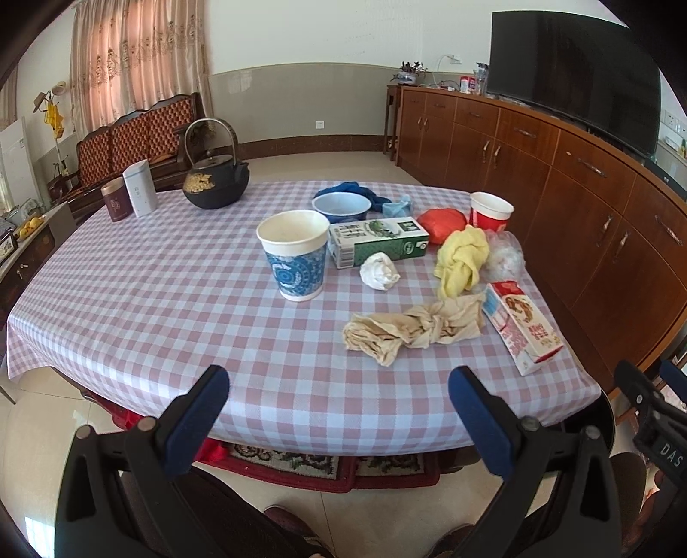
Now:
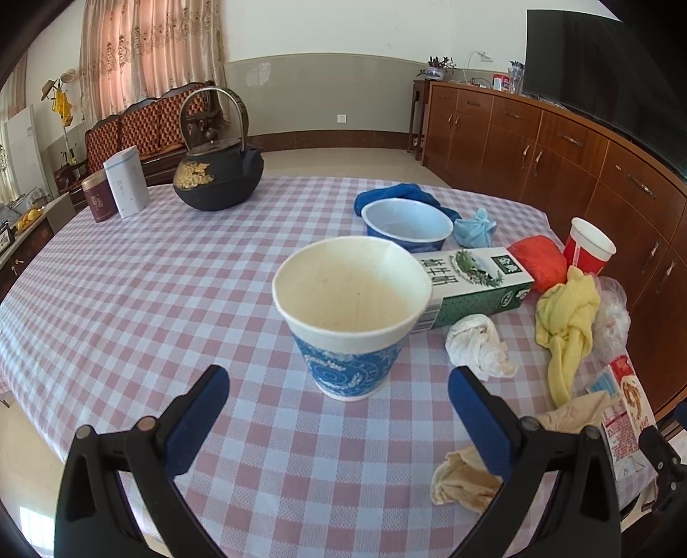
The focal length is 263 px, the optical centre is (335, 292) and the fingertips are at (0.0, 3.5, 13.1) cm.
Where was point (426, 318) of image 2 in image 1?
[346, 257]
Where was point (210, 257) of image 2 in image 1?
[215, 238]
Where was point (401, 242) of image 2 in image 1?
[333, 217]
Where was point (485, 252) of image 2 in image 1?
[394, 220]
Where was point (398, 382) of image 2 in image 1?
[329, 292]
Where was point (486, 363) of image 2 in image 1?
[377, 274]
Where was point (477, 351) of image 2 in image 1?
[373, 270]
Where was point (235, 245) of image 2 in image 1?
[231, 230]
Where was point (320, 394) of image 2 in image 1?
[284, 299]
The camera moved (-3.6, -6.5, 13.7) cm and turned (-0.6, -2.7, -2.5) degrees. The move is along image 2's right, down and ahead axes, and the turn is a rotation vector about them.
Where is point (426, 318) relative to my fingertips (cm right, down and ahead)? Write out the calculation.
In image 1: (346, 257)
Lens distortion: small
With the camera's turn undone = (346, 257) rotated by (0.6, 2.7, 2.5) degrees = (360, 255)
Parallax in x = 360 − 426 = -66 px
Pixels from centre = 360 − 335 = 25 px
Depth = (focal length × move right − pixels from centre × move ahead) / parallax = (263 × (-3.6) − 25 × 13.7) / (-66) = (-946.8 − 342.5) / (-66) = -1289.3 / (-66) = 19.5 cm
Right of the camera ≈ 7.0 cm
Down from the camera ≈ 2.1 cm
From the fingertips = (right, down, depth) − fingertips = (7.0, 2.1, 19.5) − (0.0, 3.5, 13.1) = (7.0, -1.4, 6.4) cm
Between the fingers? no
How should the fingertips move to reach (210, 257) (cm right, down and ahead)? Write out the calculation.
In image 1: (215, 238)
Lens distortion: too large to triangulate
Estimated depth ≈ 27.2 cm
Right of the camera ≈ -14.2 cm
Down from the camera ≈ -3.9 cm
From the fingertips = (right, down, depth) − fingertips = (-14.2, -3.9, 27.2) − (0.0, 3.5, 13.1) = (-14.2, -7.4, 14.1) cm
Between the fingers? no
